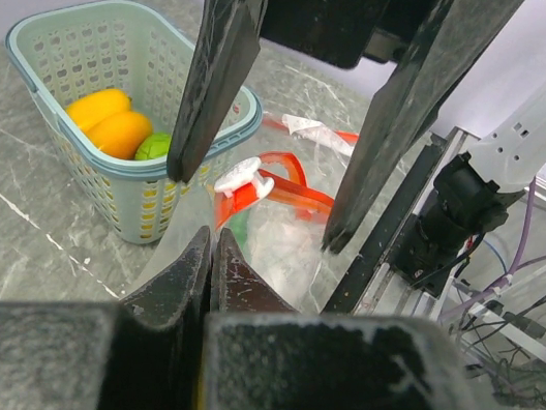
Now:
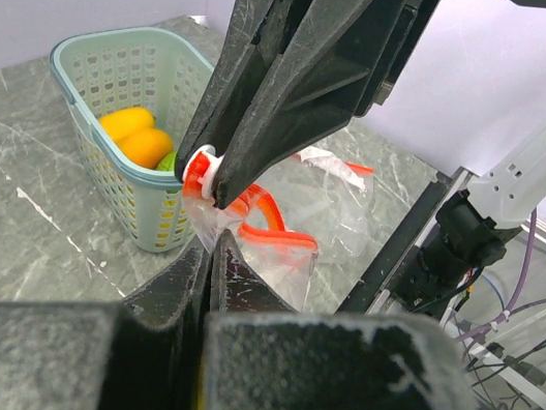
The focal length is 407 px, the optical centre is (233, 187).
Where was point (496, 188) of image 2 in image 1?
[500, 150]
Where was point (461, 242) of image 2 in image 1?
[461, 209]
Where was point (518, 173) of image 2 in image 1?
[524, 132]
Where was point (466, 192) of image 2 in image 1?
[467, 155]
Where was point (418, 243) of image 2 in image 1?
[415, 211]
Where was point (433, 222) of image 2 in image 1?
[430, 187]
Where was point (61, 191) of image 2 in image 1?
[36, 185]
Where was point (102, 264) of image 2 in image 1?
[86, 261]
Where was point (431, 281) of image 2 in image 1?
[431, 250]
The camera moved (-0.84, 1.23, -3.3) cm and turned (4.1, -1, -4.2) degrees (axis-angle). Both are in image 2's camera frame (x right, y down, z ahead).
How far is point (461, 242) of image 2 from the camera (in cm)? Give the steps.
Same point in image 1: (461, 209)
Lens distortion: small
With the camera's turn undone = (461, 209) rotated by (-4.1, 1, 4.2) degrees = (469, 256)
Disparity in y = 256 - 242 = 14 px
Pixels from centre = 256 - 187 = 69 px
Depth = (focal length × move down - pixels from centre × move ahead) / disparity = (407 × 1.23 - 69 × (-3.3)) / 14 = (500.61 - (-227.7)) / 14 = 728.31 / 14 = 52.0 cm
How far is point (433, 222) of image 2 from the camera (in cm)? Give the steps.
Same point in image 1: (430, 187)
Lens distortion: small
With the camera's turn undone = (430, 187) rotated by (-4.1, 1, 4.2) degrees = (438, 231)
Disparity in y = 231 - 222 = 9 px, too small to triangulate
Depth by eye ≈ 67.4 cm
